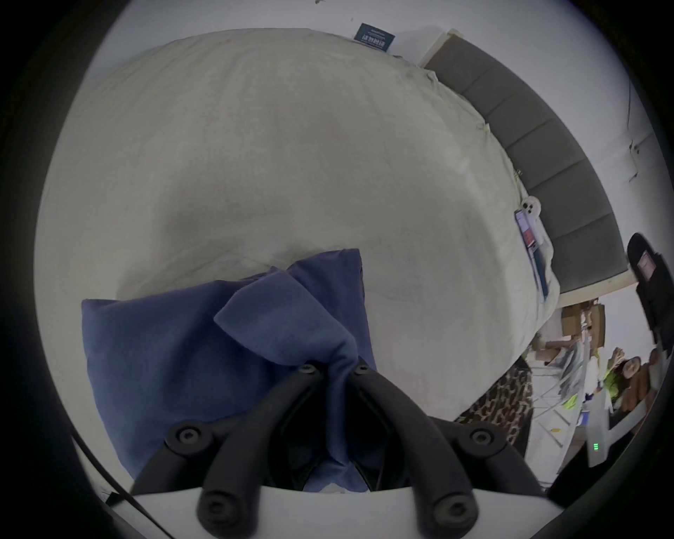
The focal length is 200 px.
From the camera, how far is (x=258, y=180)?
0.151 metres

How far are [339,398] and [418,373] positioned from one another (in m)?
0.124

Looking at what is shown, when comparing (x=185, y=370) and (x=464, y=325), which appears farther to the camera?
(x=464, y=325)

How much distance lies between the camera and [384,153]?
218 mm

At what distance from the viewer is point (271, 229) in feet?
0.482

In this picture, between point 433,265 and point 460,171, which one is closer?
point 433,265

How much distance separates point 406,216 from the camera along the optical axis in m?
0.203

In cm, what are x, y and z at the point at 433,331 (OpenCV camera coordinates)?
(10.0, 6.3, 18.5)

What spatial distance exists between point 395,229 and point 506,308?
25.6 cm

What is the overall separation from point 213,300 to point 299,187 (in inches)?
4.56

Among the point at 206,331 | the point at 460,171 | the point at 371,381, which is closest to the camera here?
the point at 371,381

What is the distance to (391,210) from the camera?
0.197 meters

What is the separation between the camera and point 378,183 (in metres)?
0.200

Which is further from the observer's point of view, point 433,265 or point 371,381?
point 433,265

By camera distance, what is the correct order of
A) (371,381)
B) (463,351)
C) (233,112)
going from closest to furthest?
(371,381), (233,112), (463,351)

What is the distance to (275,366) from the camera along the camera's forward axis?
11.7 cm

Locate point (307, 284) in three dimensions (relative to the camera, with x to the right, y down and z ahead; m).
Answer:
(-0.020, 0.010, 0.134)

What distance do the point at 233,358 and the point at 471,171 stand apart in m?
0.456

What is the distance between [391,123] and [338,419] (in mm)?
354

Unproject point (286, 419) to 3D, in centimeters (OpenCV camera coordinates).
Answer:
(-1.8, 5.4, 5.7)

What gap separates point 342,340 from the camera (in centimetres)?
11.3

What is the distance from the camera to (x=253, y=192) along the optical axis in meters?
0.148

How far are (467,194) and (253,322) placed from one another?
0.348m
